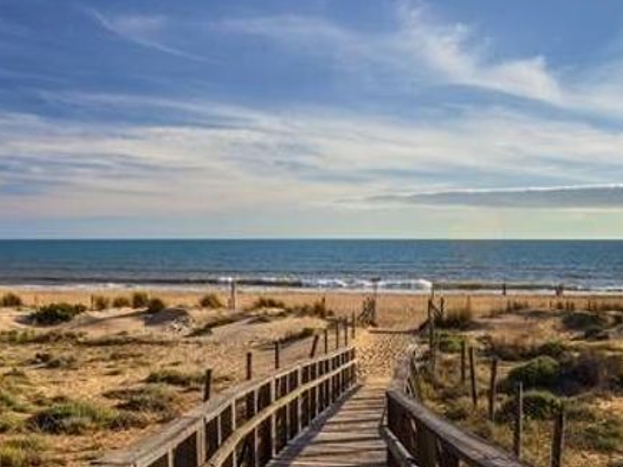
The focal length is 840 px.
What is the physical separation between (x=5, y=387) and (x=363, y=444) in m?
9.48

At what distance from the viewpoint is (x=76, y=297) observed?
57.4 m

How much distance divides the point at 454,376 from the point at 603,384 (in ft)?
15.3

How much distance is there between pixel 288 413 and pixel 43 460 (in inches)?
146

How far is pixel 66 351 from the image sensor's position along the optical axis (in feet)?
89.9

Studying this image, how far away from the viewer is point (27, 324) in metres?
36.8

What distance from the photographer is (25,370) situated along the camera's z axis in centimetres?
2308

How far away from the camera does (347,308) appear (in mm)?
48810

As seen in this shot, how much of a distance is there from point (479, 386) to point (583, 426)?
6.00 meters

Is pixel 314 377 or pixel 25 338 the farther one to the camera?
pixel 25 338

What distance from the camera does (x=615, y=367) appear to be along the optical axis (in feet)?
71.7

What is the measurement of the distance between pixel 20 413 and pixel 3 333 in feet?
59.6

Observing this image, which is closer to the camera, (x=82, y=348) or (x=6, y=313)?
(x=82, y=348)

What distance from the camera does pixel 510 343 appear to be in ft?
97.5

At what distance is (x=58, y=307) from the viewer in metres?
39.2

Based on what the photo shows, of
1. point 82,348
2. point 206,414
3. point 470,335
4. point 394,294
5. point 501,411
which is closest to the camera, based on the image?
point 206,414

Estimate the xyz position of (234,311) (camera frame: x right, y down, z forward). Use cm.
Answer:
(-366, 370, 4092)

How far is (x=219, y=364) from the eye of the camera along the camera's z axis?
25705 millimetres

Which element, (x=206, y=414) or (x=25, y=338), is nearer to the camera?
(x=206, y=414)

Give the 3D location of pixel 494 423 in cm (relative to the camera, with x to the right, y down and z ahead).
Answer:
(347, 356, 1593)

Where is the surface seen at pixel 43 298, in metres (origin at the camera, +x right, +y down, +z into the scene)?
(-16.62, 3.98, 53.74)

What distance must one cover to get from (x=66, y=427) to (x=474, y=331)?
2423 cm

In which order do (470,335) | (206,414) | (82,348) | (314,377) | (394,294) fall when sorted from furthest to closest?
(394,294) → (470,335) → (82,348) → (314,377) → (206,414)
